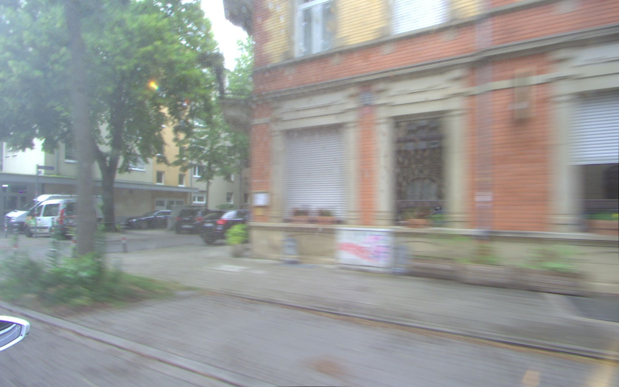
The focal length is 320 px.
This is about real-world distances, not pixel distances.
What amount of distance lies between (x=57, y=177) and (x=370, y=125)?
23632mm

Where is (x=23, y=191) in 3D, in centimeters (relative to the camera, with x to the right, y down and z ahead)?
(-2407, -69, 2662)

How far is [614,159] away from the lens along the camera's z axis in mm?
5498

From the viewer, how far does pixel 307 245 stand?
26.3 feet

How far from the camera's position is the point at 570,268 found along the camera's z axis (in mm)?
5206

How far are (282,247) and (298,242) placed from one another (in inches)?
17.8

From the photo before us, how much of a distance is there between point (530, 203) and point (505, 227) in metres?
0.60

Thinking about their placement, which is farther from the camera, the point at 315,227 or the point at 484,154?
the point at 315,227

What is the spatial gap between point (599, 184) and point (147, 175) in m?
30.9

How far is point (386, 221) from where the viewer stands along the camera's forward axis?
7.07 m

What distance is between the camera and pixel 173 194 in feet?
105

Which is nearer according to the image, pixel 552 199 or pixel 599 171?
pixel 552 199

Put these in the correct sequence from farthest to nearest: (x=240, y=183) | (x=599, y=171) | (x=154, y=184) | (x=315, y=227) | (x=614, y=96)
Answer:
(x=240, y=183) > (x=154, y=184) > (x=599, y=171) > (x=315, y=227) > (x=614, y=96)

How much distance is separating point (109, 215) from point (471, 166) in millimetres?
18372

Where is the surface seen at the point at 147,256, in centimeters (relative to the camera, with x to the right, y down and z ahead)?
(-482, 162, 937)

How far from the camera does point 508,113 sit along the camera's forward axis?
6039 millimetres

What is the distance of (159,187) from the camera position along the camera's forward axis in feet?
94.6

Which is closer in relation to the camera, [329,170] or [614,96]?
[614,96]

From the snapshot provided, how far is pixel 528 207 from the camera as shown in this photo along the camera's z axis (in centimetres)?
587

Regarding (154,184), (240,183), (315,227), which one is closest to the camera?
(315,227)

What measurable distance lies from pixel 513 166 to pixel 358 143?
10.4ft

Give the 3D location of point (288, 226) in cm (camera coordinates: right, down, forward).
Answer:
(-55, 67, 820)

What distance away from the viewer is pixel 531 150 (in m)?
5.86
